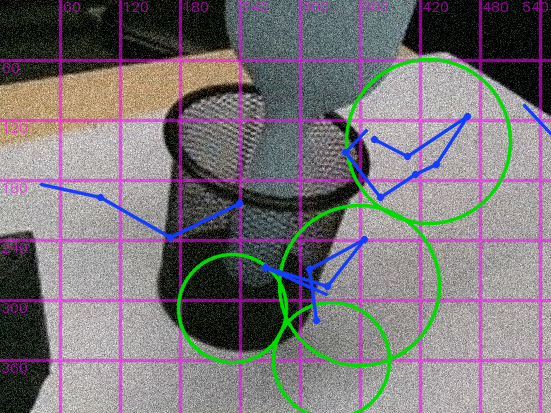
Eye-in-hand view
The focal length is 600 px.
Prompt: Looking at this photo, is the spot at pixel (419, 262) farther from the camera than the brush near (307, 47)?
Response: yes

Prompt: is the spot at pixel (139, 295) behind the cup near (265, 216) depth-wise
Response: yes

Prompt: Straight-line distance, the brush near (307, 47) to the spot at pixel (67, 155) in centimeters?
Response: 21.0 centimeters

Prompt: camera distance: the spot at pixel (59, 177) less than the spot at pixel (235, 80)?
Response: yes

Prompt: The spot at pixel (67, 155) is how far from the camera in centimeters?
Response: 38.5 centimeters

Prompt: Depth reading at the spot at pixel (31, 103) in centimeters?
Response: 45.3 centimeters

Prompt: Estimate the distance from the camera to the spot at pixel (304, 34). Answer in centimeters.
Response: 23.1 centimeters

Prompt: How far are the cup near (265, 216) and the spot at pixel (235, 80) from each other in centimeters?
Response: 31.9 centimeters

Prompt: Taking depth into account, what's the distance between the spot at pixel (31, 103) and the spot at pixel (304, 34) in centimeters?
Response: 29.3 centimeters

